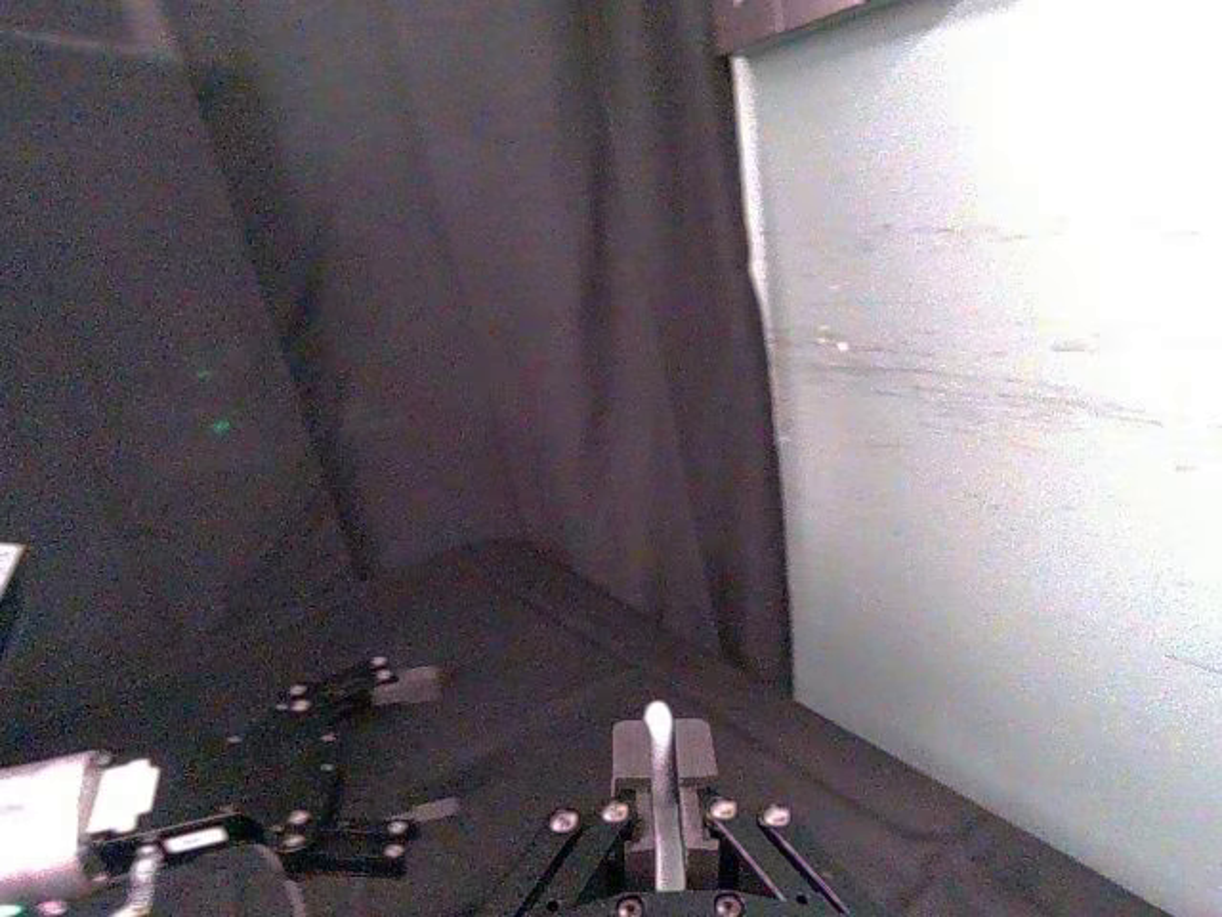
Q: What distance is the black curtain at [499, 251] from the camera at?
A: 77.8 cm
